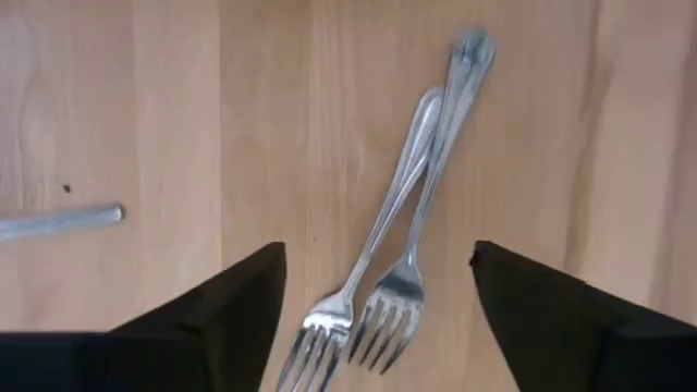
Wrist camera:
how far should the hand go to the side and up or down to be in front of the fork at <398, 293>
1.5 centimetres to the right and 6.0 centimetres down.

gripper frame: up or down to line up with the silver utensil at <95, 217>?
Down.

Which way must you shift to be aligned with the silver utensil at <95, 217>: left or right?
Left.

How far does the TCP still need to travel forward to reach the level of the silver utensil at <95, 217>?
Around 8.5 centimetres.

